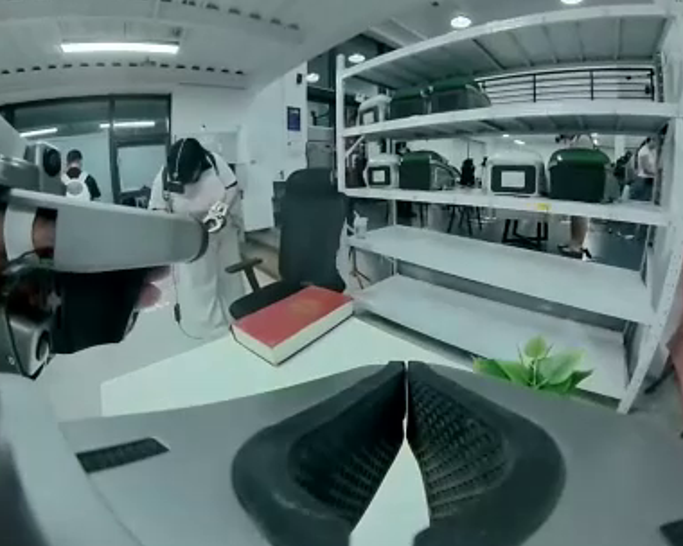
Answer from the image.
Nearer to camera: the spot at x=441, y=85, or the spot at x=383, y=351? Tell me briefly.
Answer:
Closer: the spot at x=383, y=351
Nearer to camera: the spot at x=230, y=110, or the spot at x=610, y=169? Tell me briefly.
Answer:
Closer: the spot at x=610, y=169
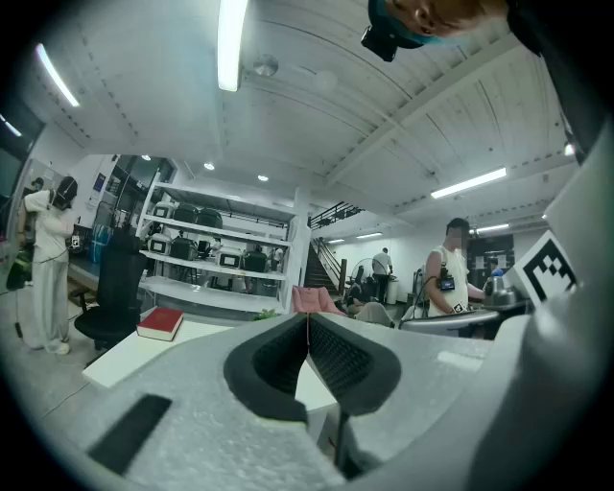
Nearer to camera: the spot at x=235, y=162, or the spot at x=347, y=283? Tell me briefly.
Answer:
Closer: the spot at x=235, y=162
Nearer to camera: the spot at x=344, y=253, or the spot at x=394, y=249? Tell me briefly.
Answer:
Closer: the spot at x=394, y=249
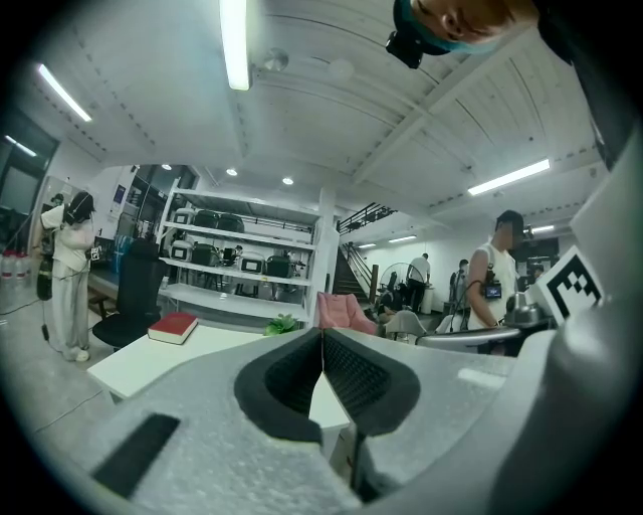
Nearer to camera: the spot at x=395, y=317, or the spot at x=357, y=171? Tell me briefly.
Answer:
Closer: the spot at x=395, y=317
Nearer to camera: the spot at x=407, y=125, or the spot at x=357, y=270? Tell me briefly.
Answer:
Closer: the spot at x=407, y=125
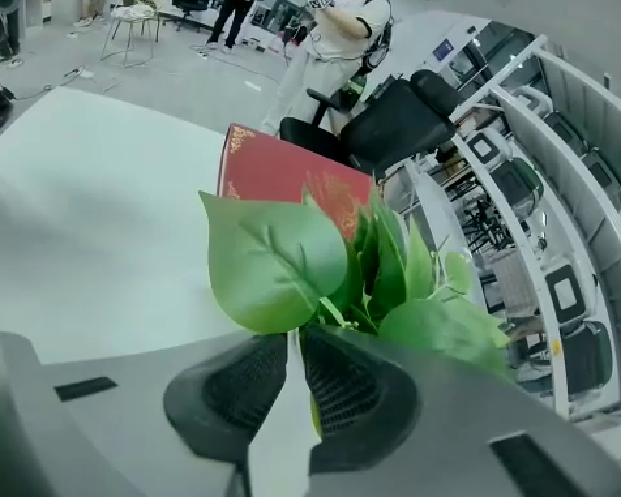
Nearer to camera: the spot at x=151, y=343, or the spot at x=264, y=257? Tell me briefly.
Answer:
Closer: the spot at x=264, y=257
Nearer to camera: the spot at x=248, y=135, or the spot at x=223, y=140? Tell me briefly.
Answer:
Closer: the spot at x=248, y=135
